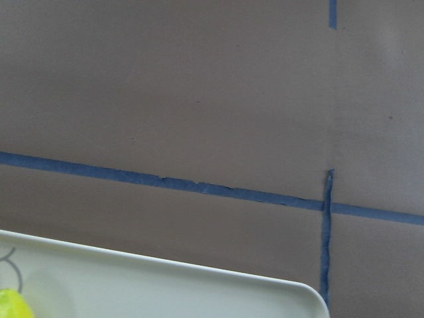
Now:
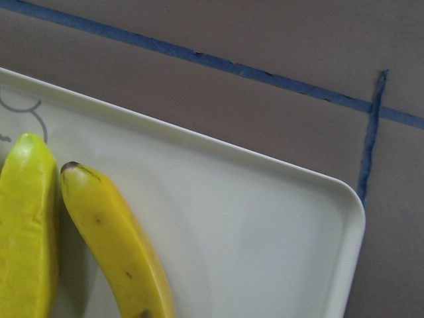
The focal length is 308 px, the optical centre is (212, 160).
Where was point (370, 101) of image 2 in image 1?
[321, 199]
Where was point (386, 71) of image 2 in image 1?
[332, 171]
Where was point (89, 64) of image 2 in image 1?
[60, 203]
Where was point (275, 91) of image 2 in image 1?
[236, 203]
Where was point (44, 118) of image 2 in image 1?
[19, 264]
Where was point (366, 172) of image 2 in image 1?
[326, 267]
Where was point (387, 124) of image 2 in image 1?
[339, 219]
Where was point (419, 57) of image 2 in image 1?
[358, 153]
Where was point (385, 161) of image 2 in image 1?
[342, 254]
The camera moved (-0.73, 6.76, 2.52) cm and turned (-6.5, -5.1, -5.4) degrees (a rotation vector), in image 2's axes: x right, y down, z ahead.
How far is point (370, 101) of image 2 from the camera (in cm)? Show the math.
Same point in image 1: (321, 199)
Lens distortion: small
Without the rotation = (321, 199) rotated by (6.5, 5.1, 5.4) degrees = (349, 176)
Parallax in y = 176 − 101 = 75 px
Pixels from centre = 176 − 160 = 16 px
Depth = (focal length × move down − pixels from centre × move ahead) / parallax = (308 × 6.76 − 16 × 2.52) / 75 = (2082.08 − 40.32) / 75 = 2041.76 / 75 = 27.2 cm
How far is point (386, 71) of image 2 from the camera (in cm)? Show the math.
Same point in image 1: (332, 171)
Lens distortion: small
Without the rotation = (332, 171) rotated by (6.5, 5.1, 5.4) degrees = (365, 149)
Parallax in y = 149 − 71 = 78 px
Pixels from centre = 149 − 160 = -11 px
Depth = (focal length × move down − pixels from centre × move ahead) / parallax = (308 × 6.76 − (-11) × 2.52) / 78 = (2082.08 − (-27.72)) / 78 = 2109.8 / 78 = 27.0 cm
